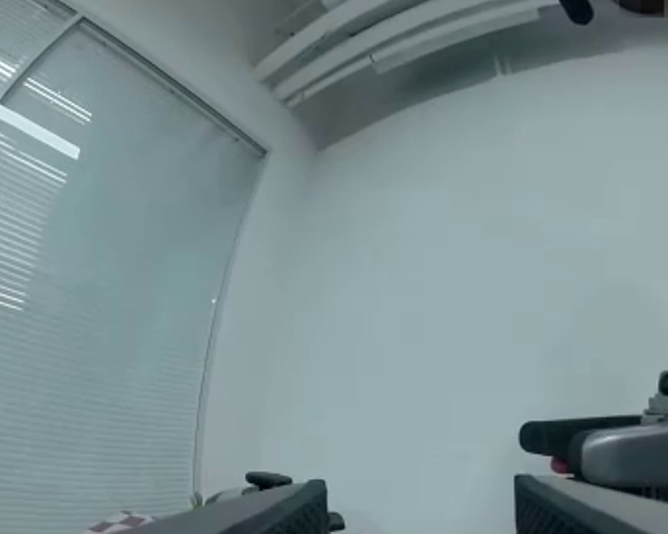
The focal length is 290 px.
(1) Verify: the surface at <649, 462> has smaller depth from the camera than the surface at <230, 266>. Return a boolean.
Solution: true
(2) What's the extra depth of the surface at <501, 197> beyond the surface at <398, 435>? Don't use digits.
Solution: thirteen centimetres
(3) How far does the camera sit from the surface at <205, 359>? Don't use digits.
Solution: one hundred thirteen centimetres
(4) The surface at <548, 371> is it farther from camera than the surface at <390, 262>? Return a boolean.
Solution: false
